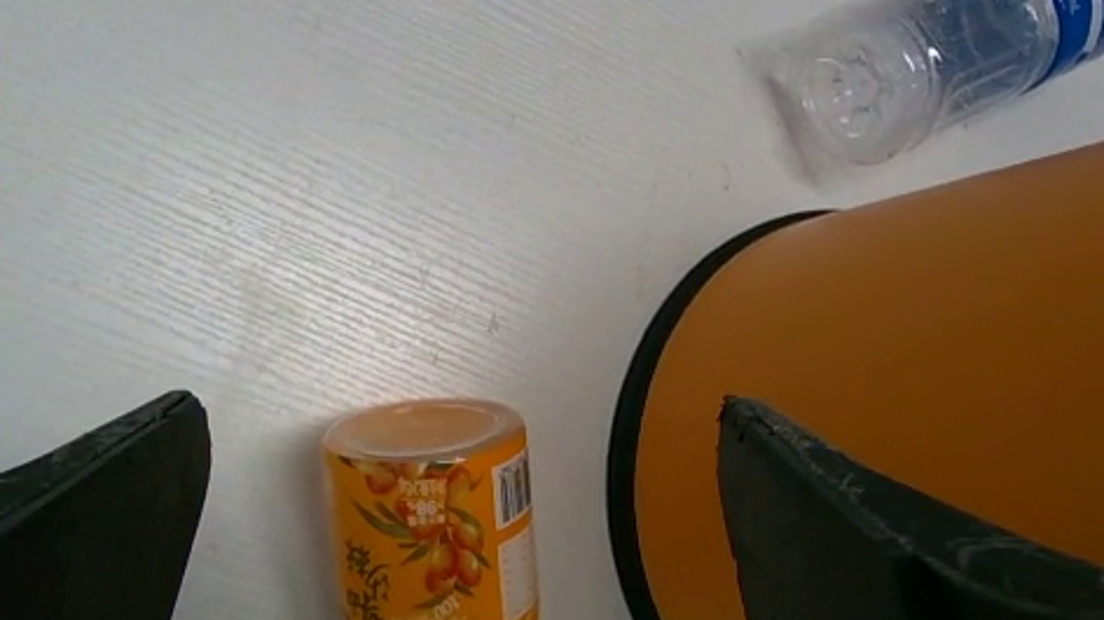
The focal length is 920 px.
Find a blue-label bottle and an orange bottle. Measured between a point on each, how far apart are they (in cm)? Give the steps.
Blue-label bottle: pixel (955, 33), depth ≈ 35.7 cm
Orange bottle: pixel (429, 597), depth ≈ 25.9 cm
Offset in the image plane ≈ 27.5 cm
Depth offset = 35.7 - 25.9 = 9.8 cm
Distance = sqrt(offset in the image plane^2 + depth offset^2) = sqrt(27.5^2 + 9.8^2) = 29.2 cm
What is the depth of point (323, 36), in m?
0.33
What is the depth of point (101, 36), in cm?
30.4
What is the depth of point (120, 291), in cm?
29.9
